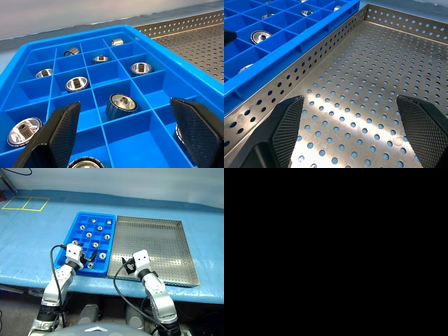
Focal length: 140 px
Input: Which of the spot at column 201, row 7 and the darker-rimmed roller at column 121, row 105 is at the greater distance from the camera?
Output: I'd go with the spot at column 201, row 7.
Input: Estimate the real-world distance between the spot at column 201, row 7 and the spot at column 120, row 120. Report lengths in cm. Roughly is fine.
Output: approx 68 centimetres
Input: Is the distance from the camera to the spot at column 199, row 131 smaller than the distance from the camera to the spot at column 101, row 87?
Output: Yes
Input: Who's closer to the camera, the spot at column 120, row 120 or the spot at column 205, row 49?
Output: Should be the spot at column 120, row 120.
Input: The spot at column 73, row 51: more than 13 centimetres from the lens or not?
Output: Yes
